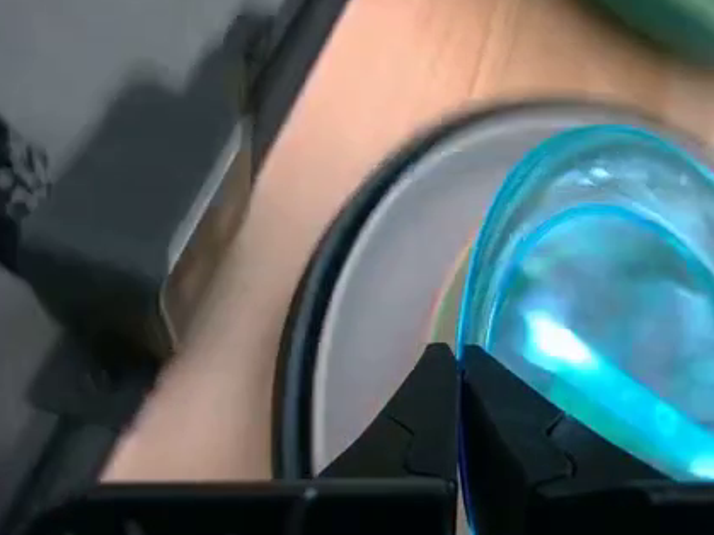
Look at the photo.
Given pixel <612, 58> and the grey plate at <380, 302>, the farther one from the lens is pixel <612, 58>.
